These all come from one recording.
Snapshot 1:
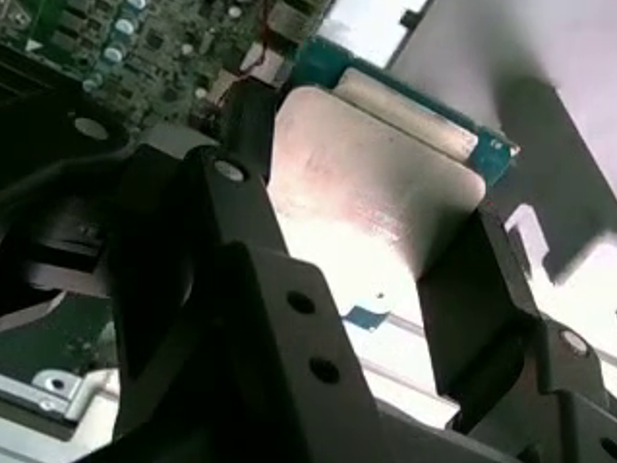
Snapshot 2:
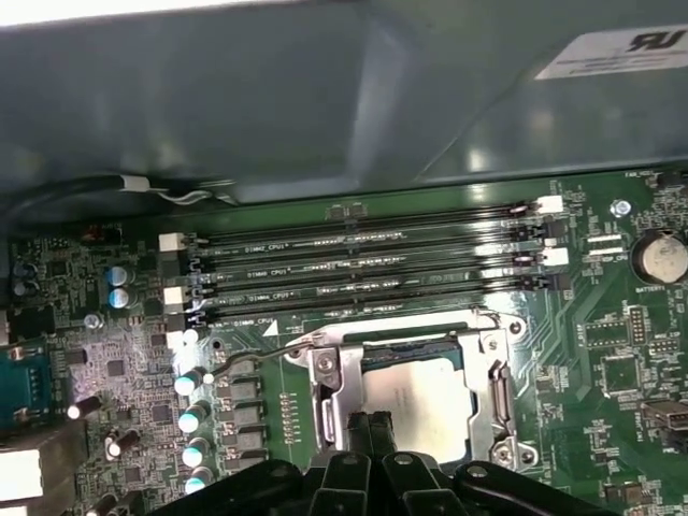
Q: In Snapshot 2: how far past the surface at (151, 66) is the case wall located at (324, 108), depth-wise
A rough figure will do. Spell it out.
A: One inch.
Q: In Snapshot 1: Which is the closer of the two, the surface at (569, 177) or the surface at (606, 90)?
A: The surface at (569, 177).
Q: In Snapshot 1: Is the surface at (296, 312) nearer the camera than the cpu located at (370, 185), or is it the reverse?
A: The surface at (296, 312).
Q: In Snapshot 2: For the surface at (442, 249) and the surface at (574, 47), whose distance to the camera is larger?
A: The surface at (442, 249).
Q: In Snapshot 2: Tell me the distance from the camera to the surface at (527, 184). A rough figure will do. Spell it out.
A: Seven inches.
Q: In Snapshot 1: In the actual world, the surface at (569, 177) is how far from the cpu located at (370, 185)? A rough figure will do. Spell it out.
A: Seven inches.
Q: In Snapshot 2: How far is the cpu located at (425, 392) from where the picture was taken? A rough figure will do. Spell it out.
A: Seven inches.
